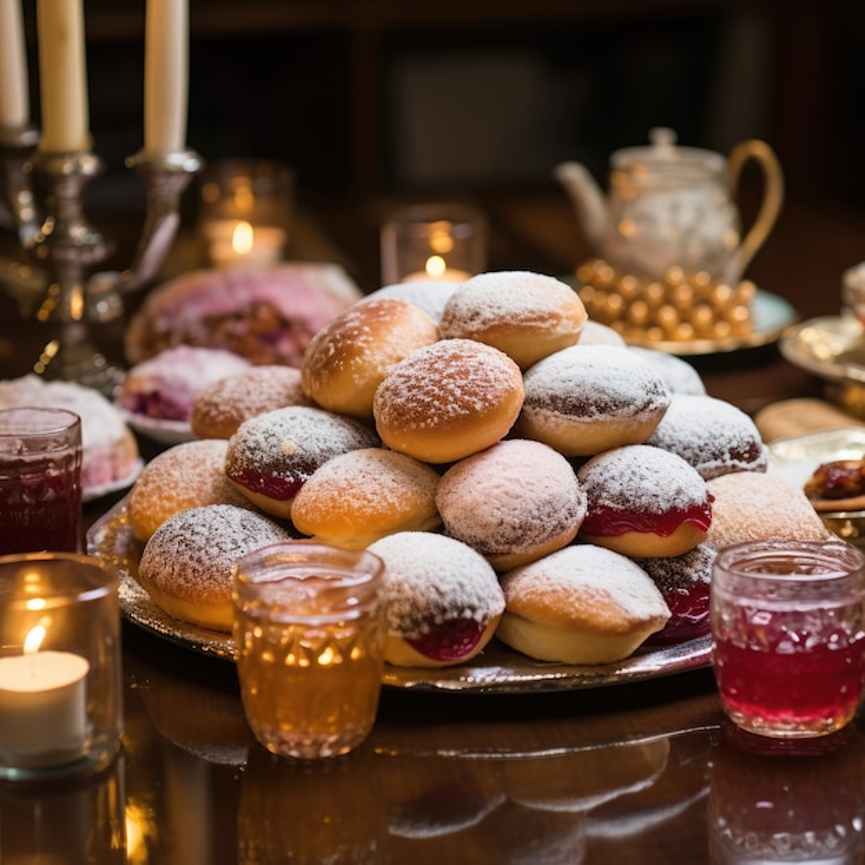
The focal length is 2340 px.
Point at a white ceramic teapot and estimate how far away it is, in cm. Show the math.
Position in the image: (675, 209)
Edge pixels: (575, 206), (780, 209)
Apparent size = sqrt((780 - 575)^2 + (209 - 206)^2) = 205 px
Real size ≈ 16.7 cm
Distance = focal length * real size / apparent size = 2340 * 16.7 / 205 = 190.6 cm
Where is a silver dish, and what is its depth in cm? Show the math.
Position in the image: (463, 676)
Edge pixels: (87, 549), (706, 665)
Apparent size = sqrt((706 - 87)^2 + (665 - 549)^2) = 630 px
Real size ≈ 31.8 cm
Distance = focal length * real size / apparent size = 2340 * 31.8 / 630 = 118.1 cm
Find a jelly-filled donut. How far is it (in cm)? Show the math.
Position in the image: (581, 607)
Edge pixels: (505, 610), (663, 603)
Apparent size = sqrt((663 - 505)^2 + (610 - 603)^2) = 158 px
Real size ≈ 8.0 cm
Distance = focal length * real size / apparent size = 2340 * 8.0 / 158 = 118.5 cm
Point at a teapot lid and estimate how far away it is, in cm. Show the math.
Position in the image: (666, 155)
Edge pixels: (612, 154), (726, 160)
Apparent size = sqrt((726 - 612)^2 + (160 - 154)^2) = 114 px
Real size ≈ 9.4 cm
Distance = focal length * real size / apparent size = 2340 * 9.4 / 114 = 192.9 cm
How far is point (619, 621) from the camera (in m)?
1.164
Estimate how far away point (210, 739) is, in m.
1.157
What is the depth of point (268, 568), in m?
1.143
